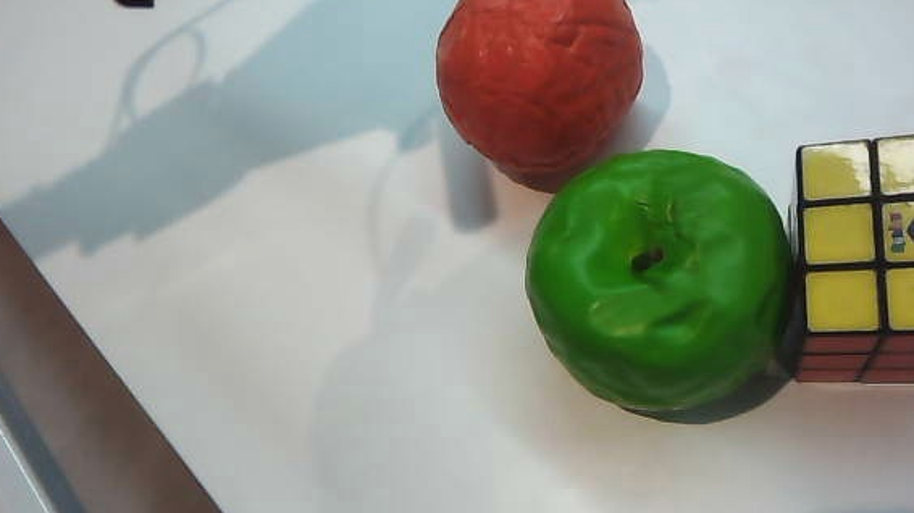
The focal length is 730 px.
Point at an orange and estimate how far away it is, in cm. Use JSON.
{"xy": [541, 65], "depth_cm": 23.8}
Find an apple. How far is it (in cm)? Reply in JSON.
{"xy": [661, 275], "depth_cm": 20.2}
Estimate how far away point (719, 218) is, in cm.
20.0
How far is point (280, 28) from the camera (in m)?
0.378
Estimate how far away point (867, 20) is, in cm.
26.9
